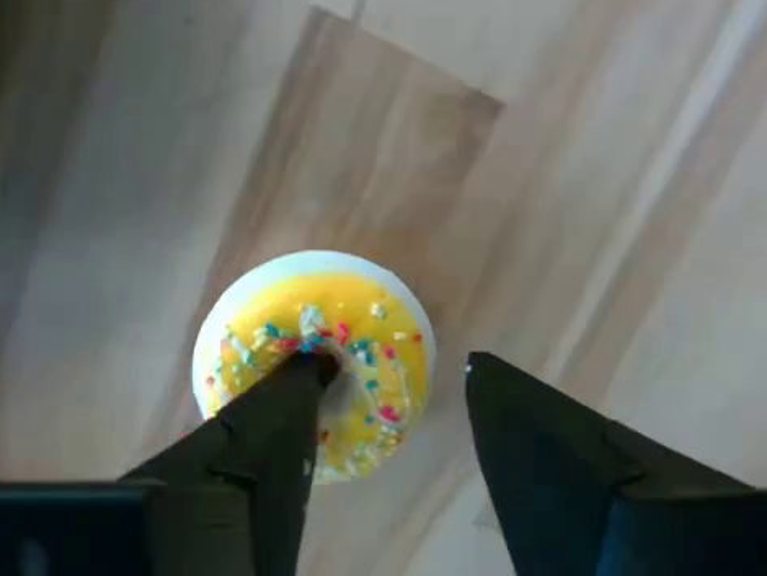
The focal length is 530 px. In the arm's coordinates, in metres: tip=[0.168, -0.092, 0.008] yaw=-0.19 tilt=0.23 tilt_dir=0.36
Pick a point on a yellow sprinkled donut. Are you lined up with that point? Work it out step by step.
Yellow sprinkled donut: pixel (315, 301)
Going straight down, the gripper lands at: (403, 380)
Gap right in the picture ~ -0.018 m
Gap up in the picture ~ 0.019 m
Picture right, in the arm's axes = (cos(yaw), sin(yaw)) = (cos(-0.19), sin(-0.19)) = (0.982, -0.189)
Picture up, in the arm's axes = (-sin(yaw), cos(yaw)) = (0.189, 0.982)
Move = gap right * picture right + gap up * picture up = -0.018 * (0.982, -0.189) + 0.019 * (0.189, 0.982) = (-0.014, 0.022) m
Goal = tip + move = (0.168, -0.092) + (-0.014, 0.022) = (0.154, -0.070) m
Length of the move = sqrt((-0.014)**2 + 0.022**2) = 0.026 m
Lined up (within 0.02 m)? 0.026 >= 0.02, so no
